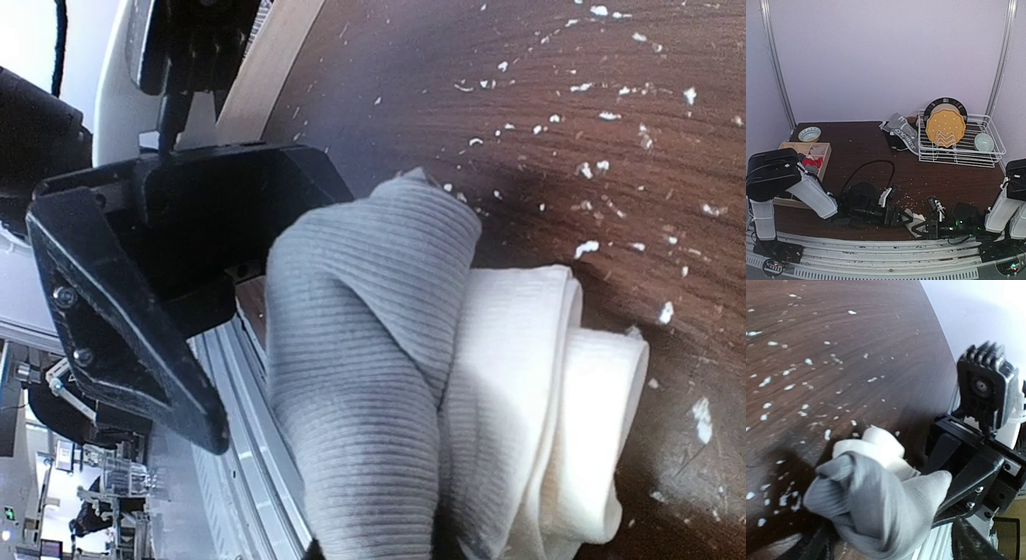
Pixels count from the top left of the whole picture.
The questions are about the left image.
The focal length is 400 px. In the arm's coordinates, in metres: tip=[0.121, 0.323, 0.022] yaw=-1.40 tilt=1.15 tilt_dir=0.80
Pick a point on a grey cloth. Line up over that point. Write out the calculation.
Grey cloth: pixel (373, 385)
Where the gripper would land: (432, 484)
Offset right in the picture: about 0.032 m (measured parallel to the ground, though from here the point appears left of the landing spot)
Offset up in the picture: about 0.022 m
Picture right, in the arm's axes = (cos(yaw), sin(yaw)) = (cos(-1.40), sin(-1.40)) = (0.170, -0.985)
Picture up, in the arm's axes = (-sin(yaw), cos(yaw)) = (0.985, 0.170)
Move = offset right * picture right + offset up * picture up = 0.032 * (0.170, -0.985) + 0.022 * (0.985, 0.170) = (0.027, -0.028) m
Target = tip + move = (0.121, 0.323) + (0.027, -0.028) = (0.148, 0.295) m
Length of the move = sqrt(0.027^2 + (-0.028)^2) = 0.039 m
Lined up before moving (within 0.02 m)? 0.039 >= 0.02, so no
